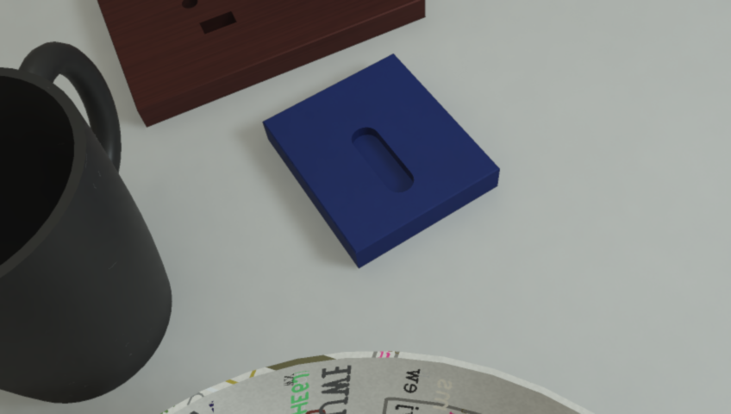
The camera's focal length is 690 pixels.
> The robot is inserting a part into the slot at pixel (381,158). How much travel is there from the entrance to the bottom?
0.5 centimeters
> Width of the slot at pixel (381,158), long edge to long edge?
1.1 centimeters
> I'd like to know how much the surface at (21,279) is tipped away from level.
90 deg
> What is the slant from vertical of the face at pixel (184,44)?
90 deg
